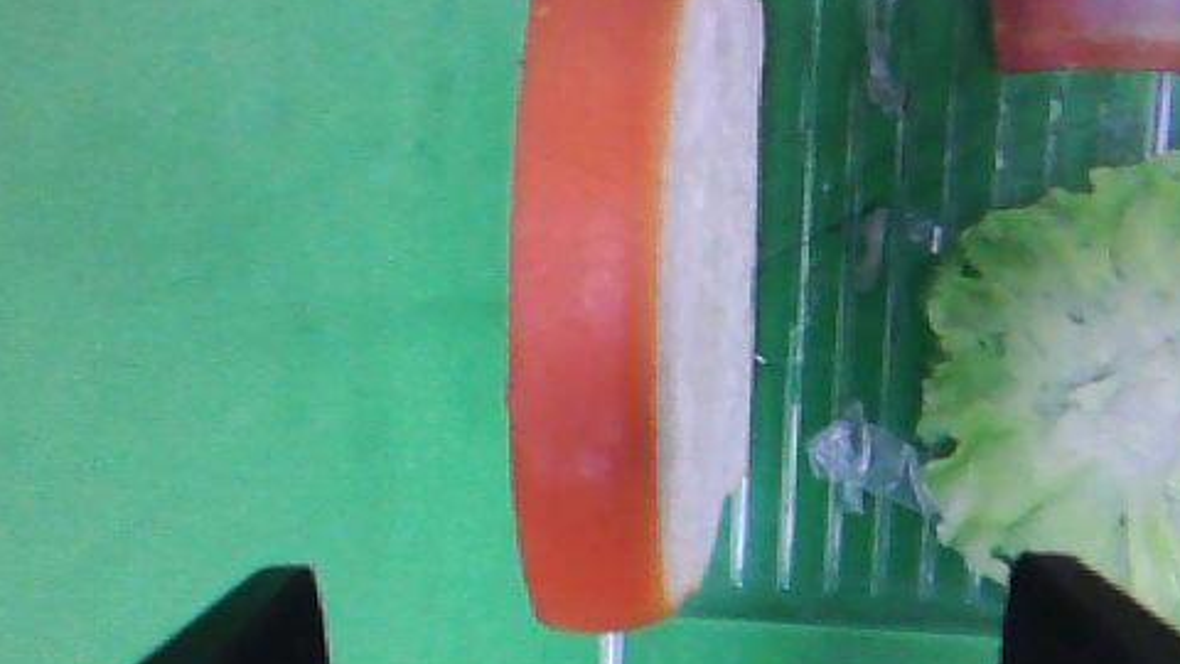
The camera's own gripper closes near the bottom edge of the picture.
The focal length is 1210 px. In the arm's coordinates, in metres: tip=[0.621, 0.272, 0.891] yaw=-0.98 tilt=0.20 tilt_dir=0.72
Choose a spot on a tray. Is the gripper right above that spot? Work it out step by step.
Tray: pixel (837, 633)
Where the gripper would land: (659, 538)
Error right in the image ≈ 0.042 m
Error up in the image ≈ -0.067 m
Image right, in the arm's axes = (cos(yaw), sin(yaw)) = (cos(-0.98), sin(-0.98)) = (0.557, -0.830)
Image up, in the arm's axes = (-sin(yaw), cos(yaw)) = (0.830, 0.557)
Move = error right × image right + error up × image up = 0.042 × (0.557, -0.830) + (-0.067) × (0.830, 0.557) = (-0.032, -0.072) m
New position = tip + move = (0.621, 0.272) + (-0.032, -0.072) = (0.589, 0.200) m
Length of the move = √((-0.032)² + (-0.072)²) = 0.079 m
Lined up (within 0.02 m)? 0.079 ≥ 0.02, so no
